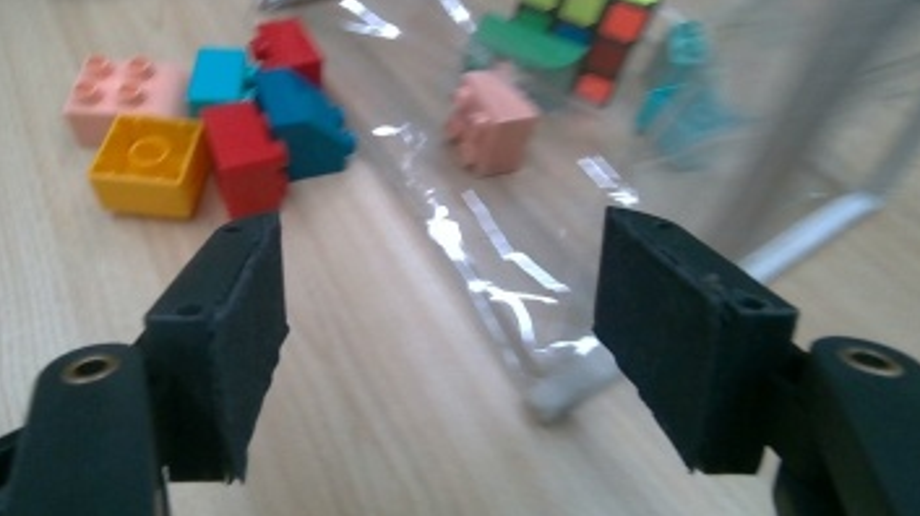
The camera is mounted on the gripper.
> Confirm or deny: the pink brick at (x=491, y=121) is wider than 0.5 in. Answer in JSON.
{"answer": true}
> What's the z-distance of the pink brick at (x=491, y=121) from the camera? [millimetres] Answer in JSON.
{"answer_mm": 217}
